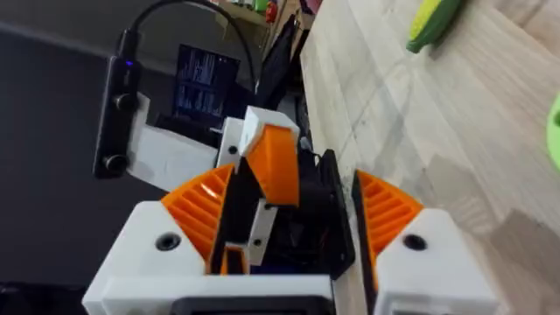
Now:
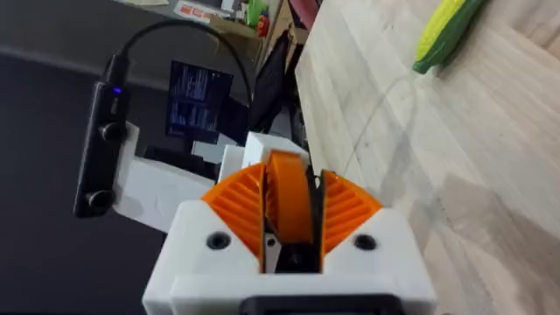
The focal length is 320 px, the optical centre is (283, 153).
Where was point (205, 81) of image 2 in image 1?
[211, 66]
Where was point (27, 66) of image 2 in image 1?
[37, 47]
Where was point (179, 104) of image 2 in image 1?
[186, 88]
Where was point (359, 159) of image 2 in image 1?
[355, 137]
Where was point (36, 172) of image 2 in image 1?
[46, 152]
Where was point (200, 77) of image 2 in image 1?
[207, 61]
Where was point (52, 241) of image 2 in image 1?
[61, 219]
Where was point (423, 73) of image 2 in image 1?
[416, 52]
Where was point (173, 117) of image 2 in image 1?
[180, 100]
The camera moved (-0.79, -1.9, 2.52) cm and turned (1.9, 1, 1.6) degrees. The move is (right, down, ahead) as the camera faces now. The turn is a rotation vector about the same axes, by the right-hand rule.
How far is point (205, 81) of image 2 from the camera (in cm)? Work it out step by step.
Same point in image 1: (211, 66)
Lens distortion: small
Corrected for the turn = (211, 66) rotated by (-1.9, -1, -1.6) degrees = (203, 79)
Parallax in x = 203 - 205 = -2 px, too small to triangulate
Depth by eye ≈ 204.7 cm
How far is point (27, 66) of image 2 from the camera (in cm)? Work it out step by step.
Same point in image 1: (37, 47)
Lens distortion: small
Corrected for the turn = (37, 47) rotated by (-1.9, -1, -1.6) degrees = (28, 64)
Parallax in y = 64 - 66 = -2 px, too small to triangulate
Depth by eye ≈ 293.6 cm
